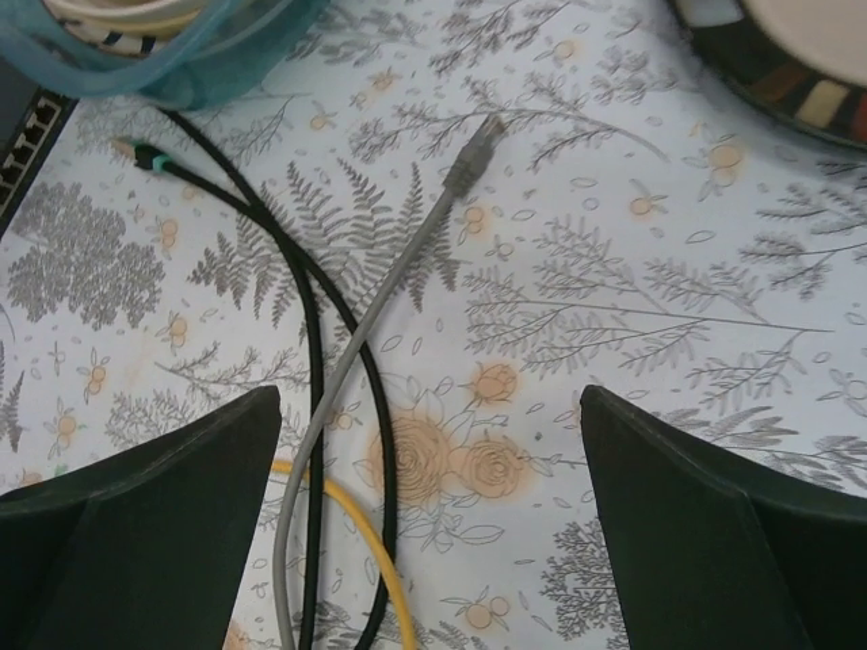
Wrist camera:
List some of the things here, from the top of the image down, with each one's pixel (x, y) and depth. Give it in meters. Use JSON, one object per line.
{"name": "black round plate", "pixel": [724, 34], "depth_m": 0.222}
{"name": "blue plastic bowl", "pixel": [229, 48], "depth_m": 0.264}
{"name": "black cable", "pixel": [317, 459], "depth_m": 0.263}
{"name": "yellow cable", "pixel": [390, 576], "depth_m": 0.240}

